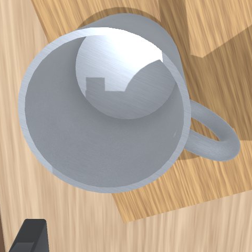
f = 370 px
How far from the mug @ <115, 107> is the spot at pixel <92, 84>?
Approx. 2.2 cm.
If I'm looking through this camera, how far away is the mug @ <115, 107>?
Approx. 25.9 cm.
Which one's nearer, the spot at pixel <166, 130> or the spot at pixel <131, 92>?
The spot at pixel <166, 130>.
I'm wondering how far the spot at pixel <80, 180> is from the spot at pixel <166, 130>.
Approx. 5.5 cm.
Who's closer to the camera, the spot at pixel <80, 180> or the spot at pixel <92, 84>?
The spot at pixel <80, 180>.
What depth does the camera see the spot at pixel <249, 242> at?
Approx. 29.2 cm.
